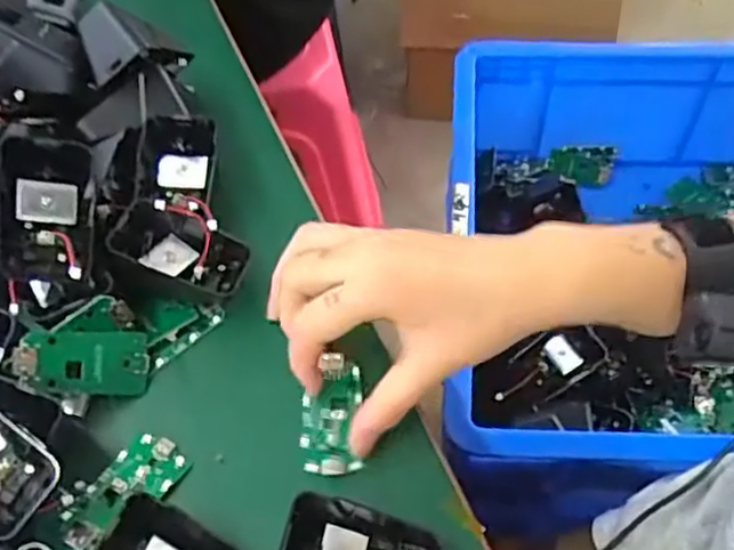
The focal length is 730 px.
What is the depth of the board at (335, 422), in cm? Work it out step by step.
Endpoints: (332, 352), (330, 477)
True size ~ 6.3 cm
Size in the image = sqrt((332 - 330)**2 + (477 - 352)**2) = 125 px
Depth = focal length * true size / size in the image = 730 * 6.3 / 125 = 36.8 cm
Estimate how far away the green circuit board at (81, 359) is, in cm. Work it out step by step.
Endpoints: (10, 363), (150, 363)
True size ~ 6.9 cm
Size in the image = 150 - 10 = 140 px
Depth = focal length * true size / size in the image = 730 * 6.9 / 140 = 36.0 cm
